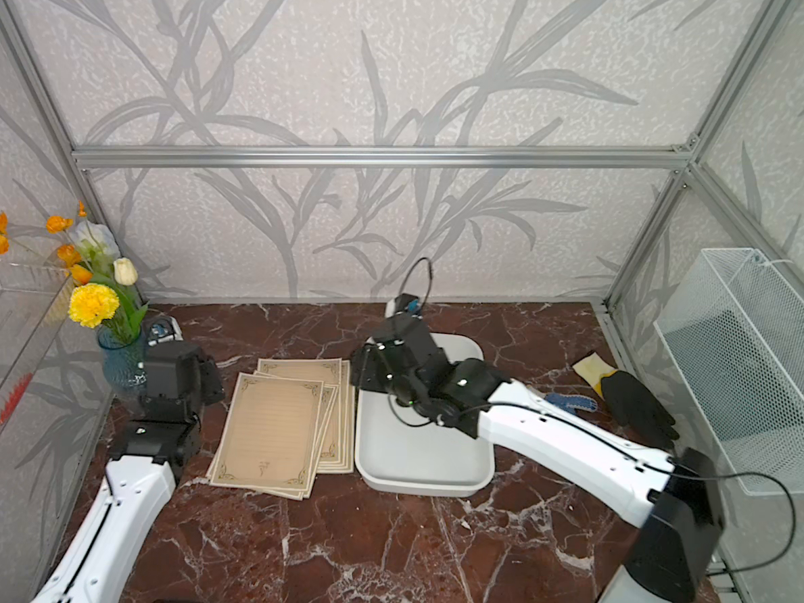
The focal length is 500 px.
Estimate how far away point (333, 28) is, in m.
0.813
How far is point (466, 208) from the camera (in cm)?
108.5
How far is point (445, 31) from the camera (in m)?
0.821
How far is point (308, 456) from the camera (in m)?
0.960
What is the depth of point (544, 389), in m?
1.072
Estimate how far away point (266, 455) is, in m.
0.959
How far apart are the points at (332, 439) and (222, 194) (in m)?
0.558
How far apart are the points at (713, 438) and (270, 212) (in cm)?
91.2
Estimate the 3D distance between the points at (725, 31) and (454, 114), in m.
0.442
